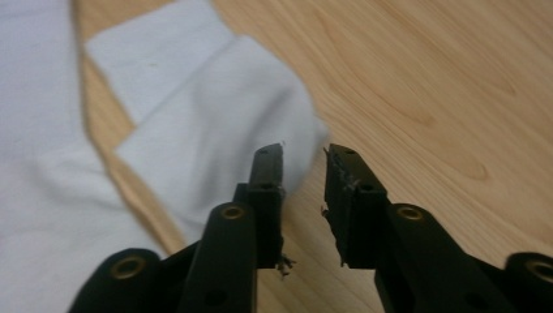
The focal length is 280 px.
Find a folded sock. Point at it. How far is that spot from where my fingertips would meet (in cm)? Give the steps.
Where the fingertips would meet: pixel (298, 172), depth ≈ 11.2 cm
Folded sock: pixel (215, 131), depth ≈ 13.1 cm
Forward = object depth − fingertip depth = 13.1 − 11.2 = 1.9 cm
Right of the fingertips ≈ -3.7 cm
Down from the fingertips ≈ -1.8 cm
Distance = √(forward² + right² + down²) = √(1.9² + (-3.7)² + (-1.8)²) = 4.5 cm
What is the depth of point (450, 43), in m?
0.188
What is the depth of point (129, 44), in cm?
15.6
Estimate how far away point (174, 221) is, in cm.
13.0
